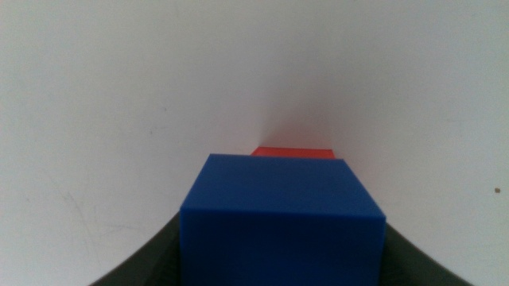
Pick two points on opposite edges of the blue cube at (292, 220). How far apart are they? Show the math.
Physical size ~ 5.6 cm
Edges: (180, 220), (385, 220)
Apparent size = 385 - 180 = 205 px
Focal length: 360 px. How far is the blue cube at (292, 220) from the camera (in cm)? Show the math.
Depth = focal length * physical size / apparent size = 360 * 5.6 / 205 = 9.8 cm
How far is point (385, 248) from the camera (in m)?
0.093
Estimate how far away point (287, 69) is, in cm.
22.5
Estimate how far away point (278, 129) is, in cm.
23.0
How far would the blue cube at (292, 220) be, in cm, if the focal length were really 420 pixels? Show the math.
Depth = focal length * physical size / apparent size = 420 * 5.6 / 205 = 11.5 cm
